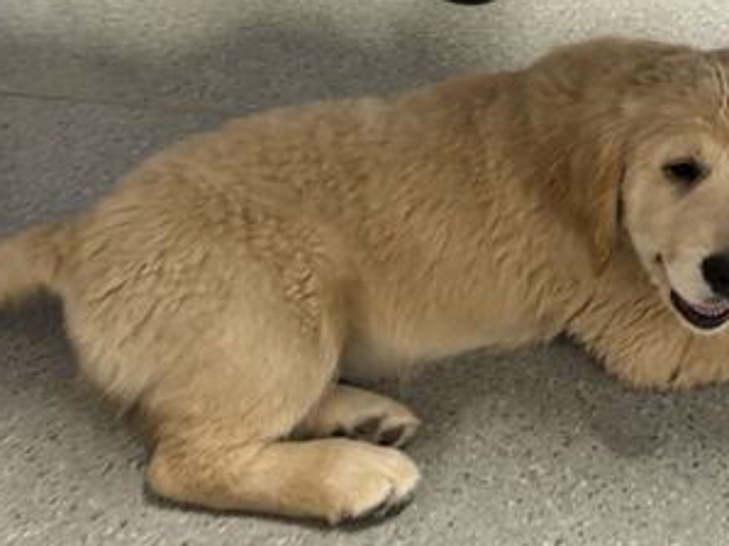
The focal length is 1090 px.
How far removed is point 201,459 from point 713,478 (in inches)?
17.9

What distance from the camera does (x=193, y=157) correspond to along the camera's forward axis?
99cm

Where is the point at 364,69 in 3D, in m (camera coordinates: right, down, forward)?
(0.00, -0.28, 1.48)

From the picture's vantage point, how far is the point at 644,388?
3.44 feet

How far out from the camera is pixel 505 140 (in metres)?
0.97

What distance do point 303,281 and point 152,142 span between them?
1.64 ft

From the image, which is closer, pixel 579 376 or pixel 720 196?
pixel 720 196

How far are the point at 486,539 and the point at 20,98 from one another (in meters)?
0.87

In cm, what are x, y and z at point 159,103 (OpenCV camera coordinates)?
(-26, -22, 143)

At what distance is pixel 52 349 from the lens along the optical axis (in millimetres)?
1105

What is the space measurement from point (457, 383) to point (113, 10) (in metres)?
0.86

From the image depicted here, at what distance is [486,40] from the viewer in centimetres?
154

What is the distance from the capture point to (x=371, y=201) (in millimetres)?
955

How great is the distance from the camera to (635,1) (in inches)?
63.5

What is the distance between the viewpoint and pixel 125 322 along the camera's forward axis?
0.91 m

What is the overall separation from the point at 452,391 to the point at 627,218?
0.84ft

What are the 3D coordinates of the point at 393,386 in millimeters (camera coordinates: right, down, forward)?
(29, 111, 1070)

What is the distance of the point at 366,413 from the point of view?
1.01 meters

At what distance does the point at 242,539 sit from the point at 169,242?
259 millimetres
